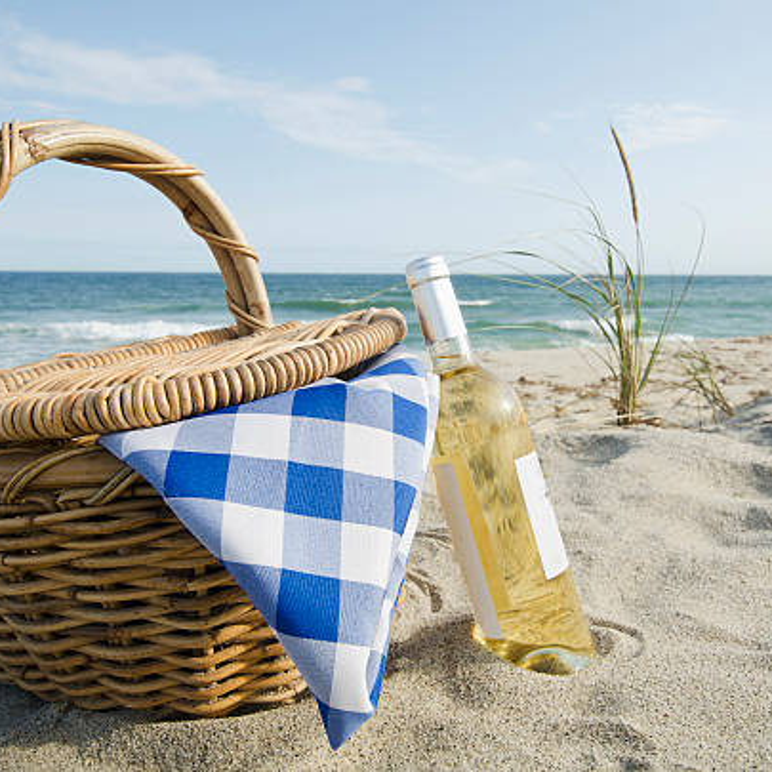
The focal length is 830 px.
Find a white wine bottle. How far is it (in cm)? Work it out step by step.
Position in the image: (498, 498)
Edge pixels: (426, 258), (555, 673)
Size in the image = √((555 − 426)² + (673 − 258)²) = 435 px
Actual size ≈ 29.7 cm
Depth = focal length × actual size / size in the image = 830 × 29.7 / 435 = 56.7 cm
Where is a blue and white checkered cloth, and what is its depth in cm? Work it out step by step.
Position in the image: (307, 513)
Edge pixels: (281, 395), (361, 723)
Size in the image = √((361 − 281)² + (723 − 395)²) = 338 px
Actual size ≈ 19.5 cm
Depth = focal length × actual size / size in the image = 830 × 19.5 / 338 = 47.9 cm
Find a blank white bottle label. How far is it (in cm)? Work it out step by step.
Position in the image: (466, 548)
Edge pixels: (441, 464), (492, 637)
Size in the image = √((492 − 441)² + (637 − 464)²) = 180 px
Actual size ≈ 12.4 cm
Depth = focal length × actual size / size in the image = 830 × 12.4 / 180 = 57.2 cm
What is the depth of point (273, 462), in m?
0.49
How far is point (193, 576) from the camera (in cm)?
50.5
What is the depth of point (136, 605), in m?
0.51
